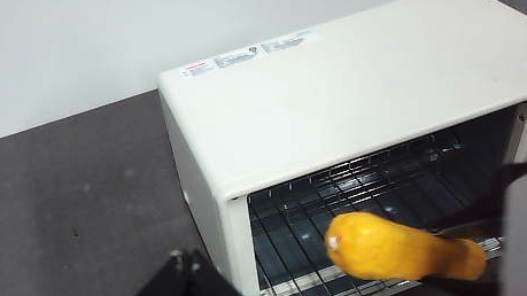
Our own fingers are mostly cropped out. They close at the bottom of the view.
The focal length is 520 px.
How far in front of the end effector tip, along its axis, is the corn at (397, 248)?
[A] 0.148 m [B] 0.079 m
=> A
How far in front of the end effector tip, along its axis, is the oven at (351, 93)?
[A] 0.341 m [B] 0.484 m
=> A
Is the oven at (351, 93) located on the left relative to the gripper in this image?
[A] No [B] Yes
=> A
Looking down from my wrist, is the corn at (397, 248) off to my left?
[A] No [B] Yes
=> A
